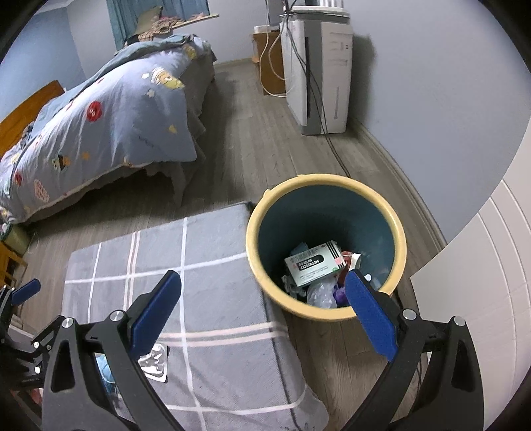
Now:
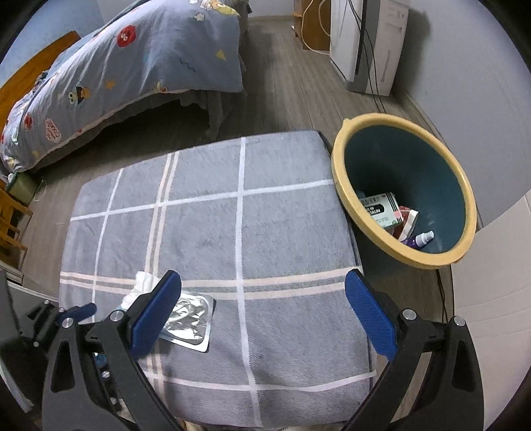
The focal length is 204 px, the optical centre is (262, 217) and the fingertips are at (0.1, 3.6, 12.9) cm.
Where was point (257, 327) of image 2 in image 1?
[196, 366]
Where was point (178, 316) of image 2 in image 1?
[145, 357]
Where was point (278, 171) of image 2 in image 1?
[209, 248]
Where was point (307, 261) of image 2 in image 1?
[228, 319]
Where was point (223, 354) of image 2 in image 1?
[176, 384]
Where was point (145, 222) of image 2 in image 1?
[120, 289]
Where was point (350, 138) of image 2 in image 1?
[268, 209]
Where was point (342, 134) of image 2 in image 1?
[257, 210]
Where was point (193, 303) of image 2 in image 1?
[154, 348]
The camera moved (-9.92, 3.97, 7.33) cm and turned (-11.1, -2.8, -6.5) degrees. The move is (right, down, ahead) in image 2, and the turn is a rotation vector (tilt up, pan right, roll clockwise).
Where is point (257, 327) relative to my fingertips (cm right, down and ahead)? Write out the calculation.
In image 1: (196, 366)
Lens distortion: too large to triangulate
Depth ≈ 19.5 cm
Right of the camera ≈ -0.6 cm
Down from the camera ≈ 11.8 cm
From the fingertips = (right, down, depth) − fingertips = (-0.6, 11.8, 19.5) − (0.1, 3.6, 12.9) = (-0.7, 8.2, 6.6) cm
Between the fingers? no
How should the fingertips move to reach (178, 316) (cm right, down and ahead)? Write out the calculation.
In image 1: (145, 357)
Lens distortion: too large to triangulate
Depth ≈ 19.9 cm
Right of the camera ≈ -9.6 cm
Down from the camera ≈ 11.4 cm
From the fingertips = (right, down, depth) − fingertips = (-9.6, 11.4, 19.9) − (0.1, 3.6, 12.9) = (-9.7, 7.8, 7.0) cm
Between the fingers? no
